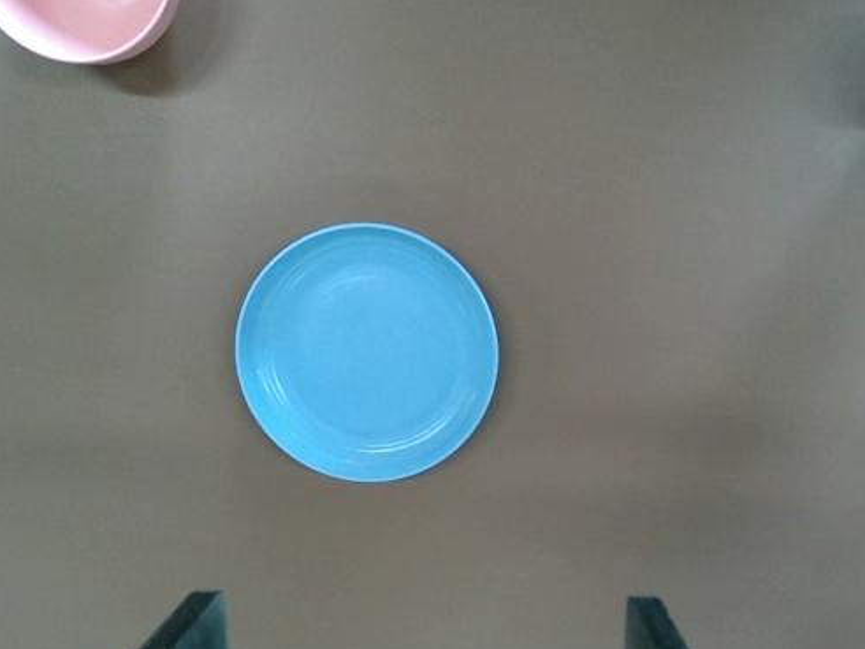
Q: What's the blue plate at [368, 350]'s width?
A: Looks like 0.204 m.
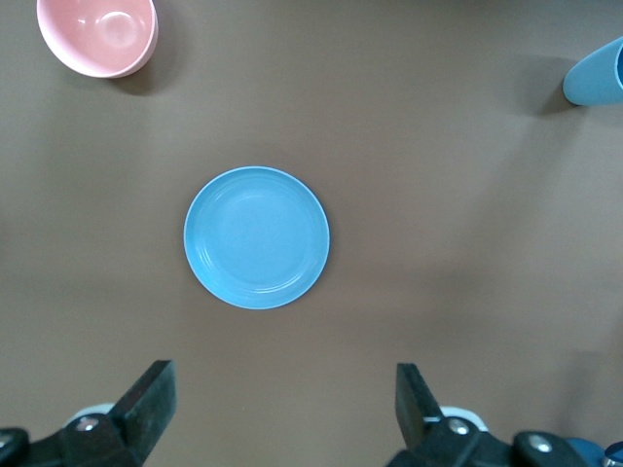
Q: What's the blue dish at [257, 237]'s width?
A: Looks like 0.202 m.
